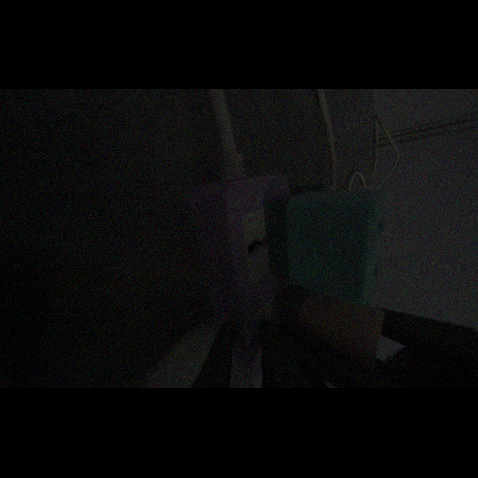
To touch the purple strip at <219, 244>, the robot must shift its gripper 1 cm left, 5 cm up and 1 cm forward.
